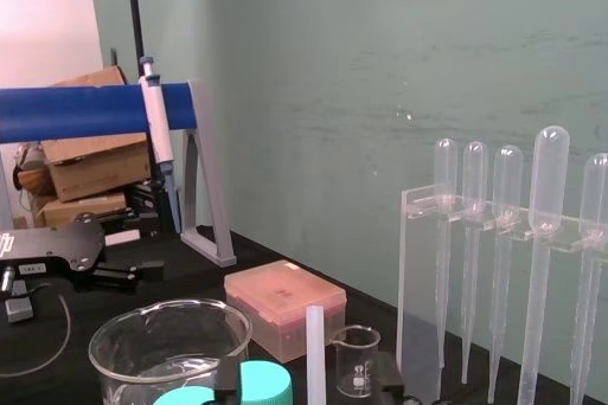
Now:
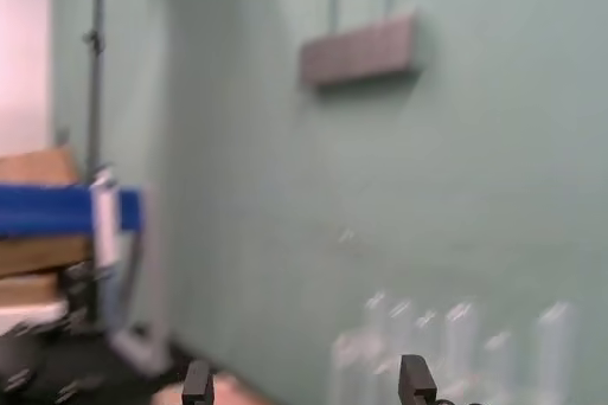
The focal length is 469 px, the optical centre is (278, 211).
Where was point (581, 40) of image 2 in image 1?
out of view
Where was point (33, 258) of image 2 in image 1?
[106, 178]
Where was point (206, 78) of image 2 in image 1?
out of view
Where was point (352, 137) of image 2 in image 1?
[413, 4]
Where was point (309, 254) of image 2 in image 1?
[373, 141]
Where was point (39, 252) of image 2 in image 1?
[110, 172]
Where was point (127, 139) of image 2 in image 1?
[176, 48]
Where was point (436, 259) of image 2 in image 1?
[514, 129]
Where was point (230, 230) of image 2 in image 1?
[288, 127]
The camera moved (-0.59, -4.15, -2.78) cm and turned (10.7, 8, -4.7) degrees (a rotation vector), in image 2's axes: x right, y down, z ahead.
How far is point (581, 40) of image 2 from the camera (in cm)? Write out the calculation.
In image 1: out of view, so can't triangulate
Depth ~ 58.8 cm
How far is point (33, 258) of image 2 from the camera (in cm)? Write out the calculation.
In image 1: (106, 178)
Lens distortion: small
With the camera's turn undone = (106, 178) rotated by (-10.7, -8, 4.7) degrees = (27, 249)
Disparity in y = 249 - 258 = -9 px, too small to triangulate
Depth ~ 177.3 cm
